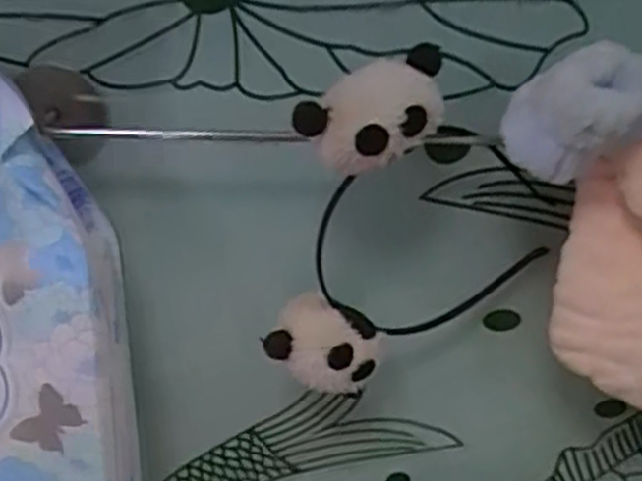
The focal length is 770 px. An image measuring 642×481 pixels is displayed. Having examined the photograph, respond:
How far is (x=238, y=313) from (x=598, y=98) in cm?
28.8

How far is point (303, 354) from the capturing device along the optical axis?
382 mm

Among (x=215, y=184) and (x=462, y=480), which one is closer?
(x=215, y=184)

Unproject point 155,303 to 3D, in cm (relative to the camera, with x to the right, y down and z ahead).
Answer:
(-11.4, 4.4, 52.7)

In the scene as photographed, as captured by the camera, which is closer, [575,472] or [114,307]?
[114,307]

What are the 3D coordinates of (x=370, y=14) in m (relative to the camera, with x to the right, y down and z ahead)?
(0.025, -0.117, 0.400)

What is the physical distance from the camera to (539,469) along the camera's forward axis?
504 mm

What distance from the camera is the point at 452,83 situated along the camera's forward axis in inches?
15.64

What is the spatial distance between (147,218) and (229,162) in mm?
85

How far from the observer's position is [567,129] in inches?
12.83

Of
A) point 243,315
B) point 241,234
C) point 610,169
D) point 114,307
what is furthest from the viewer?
point 243,315

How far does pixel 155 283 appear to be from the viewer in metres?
0.510

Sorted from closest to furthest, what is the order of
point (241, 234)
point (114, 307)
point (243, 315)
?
point (114, 307), point (241, 234), point (243, 315)

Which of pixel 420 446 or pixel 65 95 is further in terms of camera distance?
pixel 420 446

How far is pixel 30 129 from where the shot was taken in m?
0.358

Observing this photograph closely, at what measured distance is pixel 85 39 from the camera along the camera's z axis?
1.300 feet

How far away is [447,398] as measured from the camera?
482mm

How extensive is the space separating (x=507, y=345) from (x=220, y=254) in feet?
0.604

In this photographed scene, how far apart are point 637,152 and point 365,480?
0.267 m

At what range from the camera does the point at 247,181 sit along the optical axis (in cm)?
41.4

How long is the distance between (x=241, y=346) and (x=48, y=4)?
274mm

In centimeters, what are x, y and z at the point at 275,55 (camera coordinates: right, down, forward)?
(-2.3, -9.4, 39.2)

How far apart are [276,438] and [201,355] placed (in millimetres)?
102
